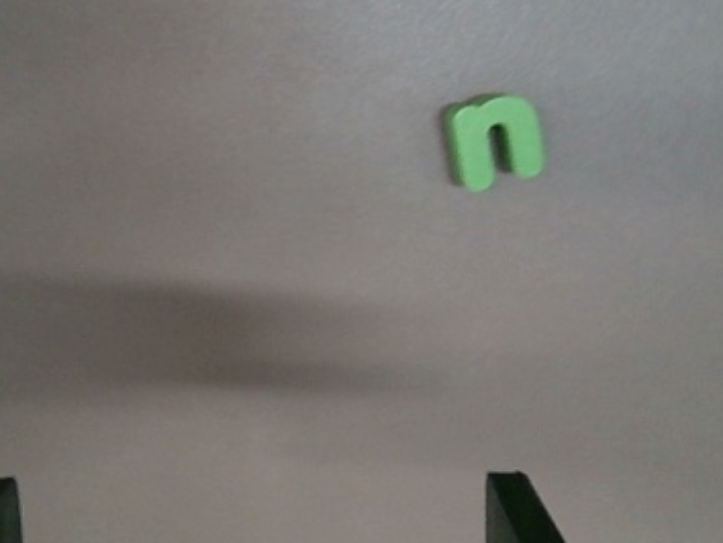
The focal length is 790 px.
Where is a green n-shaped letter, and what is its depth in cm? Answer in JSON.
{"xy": [495, 115], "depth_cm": 21.5}
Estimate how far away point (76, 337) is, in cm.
22.3
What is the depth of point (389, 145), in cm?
22.1
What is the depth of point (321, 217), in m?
0.223
